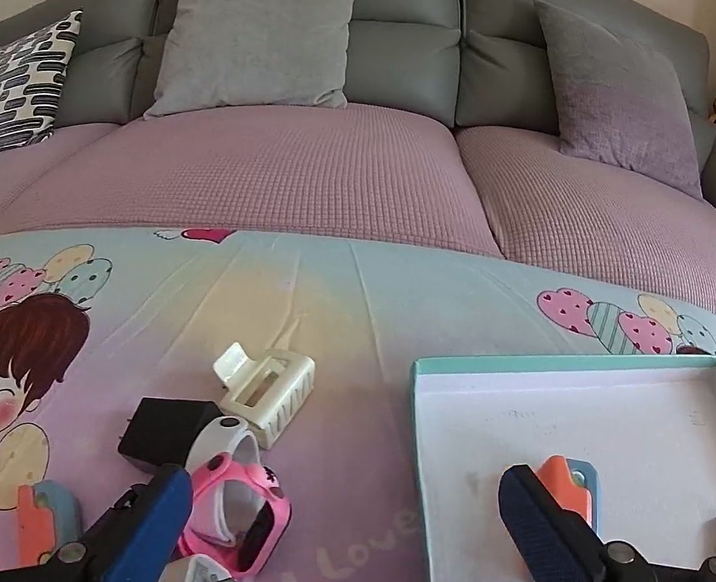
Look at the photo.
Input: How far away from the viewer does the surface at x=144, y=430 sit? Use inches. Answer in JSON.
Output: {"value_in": 7.1}
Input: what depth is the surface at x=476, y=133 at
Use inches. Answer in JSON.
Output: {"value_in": 31.1}
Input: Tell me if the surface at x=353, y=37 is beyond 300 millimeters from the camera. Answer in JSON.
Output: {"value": true}
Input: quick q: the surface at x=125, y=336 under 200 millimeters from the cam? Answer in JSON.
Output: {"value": false}
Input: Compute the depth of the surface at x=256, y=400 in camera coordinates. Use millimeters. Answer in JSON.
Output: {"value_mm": 200}
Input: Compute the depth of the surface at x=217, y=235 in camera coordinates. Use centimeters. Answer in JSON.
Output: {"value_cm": 36.5}
